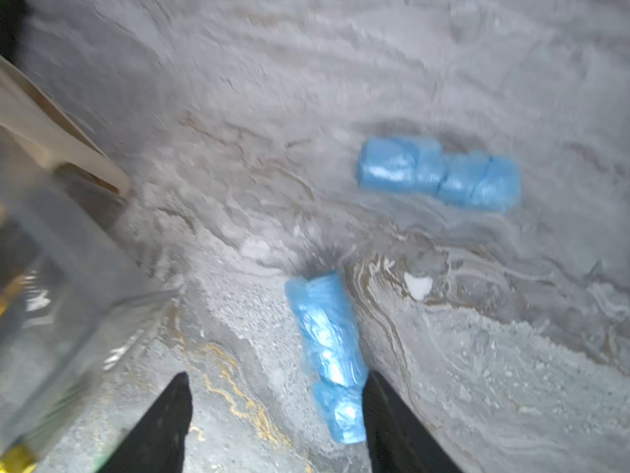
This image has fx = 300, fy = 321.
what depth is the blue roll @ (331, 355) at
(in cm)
around 20.3 cm
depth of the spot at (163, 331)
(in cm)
around 23.0 cm
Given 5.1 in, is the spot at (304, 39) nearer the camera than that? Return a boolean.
false
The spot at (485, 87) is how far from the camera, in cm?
around 27.2 cm
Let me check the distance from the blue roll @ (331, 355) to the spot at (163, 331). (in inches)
around 5.3 in
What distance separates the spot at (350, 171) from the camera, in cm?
around 25.6 cm
